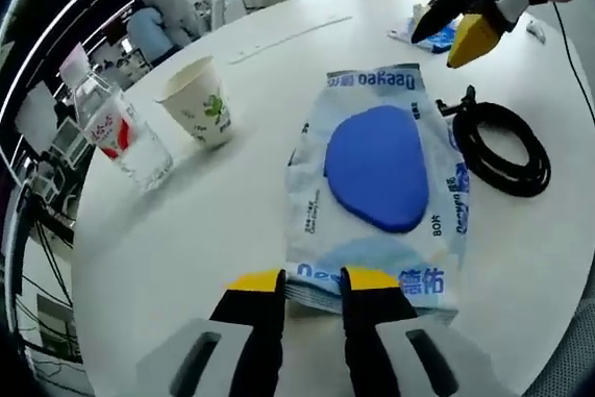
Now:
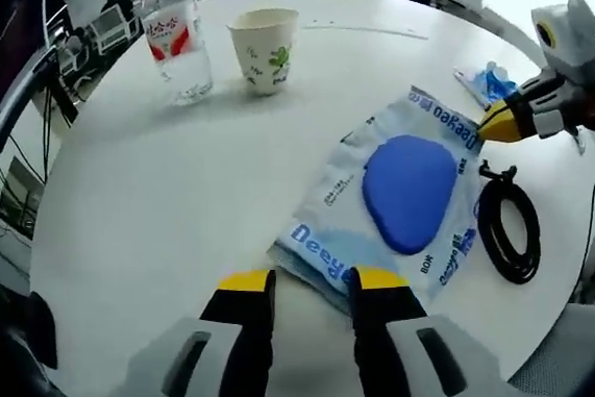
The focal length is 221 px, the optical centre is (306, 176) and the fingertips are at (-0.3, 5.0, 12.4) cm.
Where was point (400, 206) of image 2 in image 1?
[378, 190]
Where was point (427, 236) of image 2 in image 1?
[421, 198]
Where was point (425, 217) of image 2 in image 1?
[409, 182]
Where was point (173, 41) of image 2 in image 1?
[117, 136]
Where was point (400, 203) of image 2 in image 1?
[376, 187]
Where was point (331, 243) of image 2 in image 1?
[335, 265]
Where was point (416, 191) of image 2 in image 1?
[387, 163]
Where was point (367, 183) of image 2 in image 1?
[335, 189]
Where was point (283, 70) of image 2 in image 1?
[224, 115]
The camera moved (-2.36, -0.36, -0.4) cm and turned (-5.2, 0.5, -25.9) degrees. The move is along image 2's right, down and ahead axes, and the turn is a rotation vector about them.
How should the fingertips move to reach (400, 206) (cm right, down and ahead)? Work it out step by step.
Same point in image 1: (378, 190)
Lens distortion: too large to triangulate
Depth by eye ≈ 14.3 cm
Right of the camera ≈ 6.6 cm
Down from the camera ≈ 2.1 cm
Offset = (right, down, depth) − fingertips = (6.6, 2.1, 14.3) − (-0.3, 5.0, 12.4) = (6.9, -2.9, 1.9) cm
Between the fingers? no
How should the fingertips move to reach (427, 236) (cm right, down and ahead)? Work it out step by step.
Same point in image 1: (421, 198)
Lens distortion: too large to triangulate
Depth by eye ≈ 13.4 cm
Right of the camera ≈ 8.5 cm
Down from the camera ≈ 4.2 cm
Offset = (right, down, depth) − fingertips = (8.5, 4.2, 13.4) − (-0.3, 5.0, 12.4) = (8.8, -0.8, 1.0) cm
Between the fingers? no
